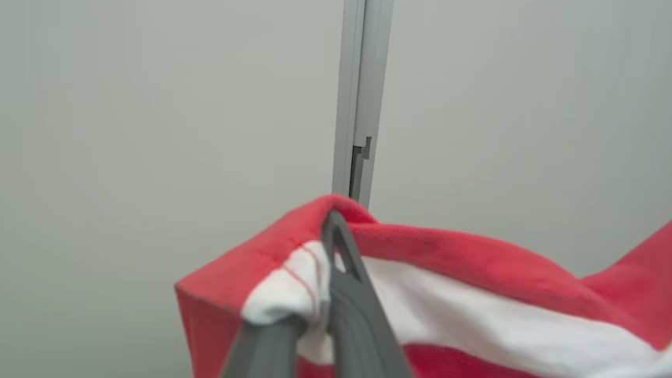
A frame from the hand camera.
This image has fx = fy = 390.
**Question:** what is distance of the surface at column 590, row 117 to the camera
In mm, please. Return JSON.
**Answer:** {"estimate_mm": 677}

**Question:** What is the distance between the camera and the surface at column 405, row 116 in mm? Return JSON.
**Answer:** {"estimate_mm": 565}

**Question:** Kindly provide the distance between the surface at column 309, row 143 and the surface at column 405, row 116. In mm, please. Return JSON.
**Answer:** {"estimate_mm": 149}

**Question:** From this vantage point, how far off is the surface at column 309, row 143 in mm? Return JSON.
**Answer:** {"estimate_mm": 527}

**Question:** Please estimate how far the surface at column 51, row 39 lies from the surface at column 148, row 137. In mm, please. Return JSON.
**Answer:** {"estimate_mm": 138}

**Question:** Report the depth value at the surface at column 227, row 61. In mm, please. Return JSON.
**Answer:** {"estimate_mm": 456}

**Question:** What distance is the surface at column 148, row 137 from the camera at in mm? Return JSON.
**Answer:** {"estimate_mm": 455}

**Question:** How far away from the viewer does the surface at column 271, row 74 sit in mm? Return JSON.
**Answer:** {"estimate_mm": 479}

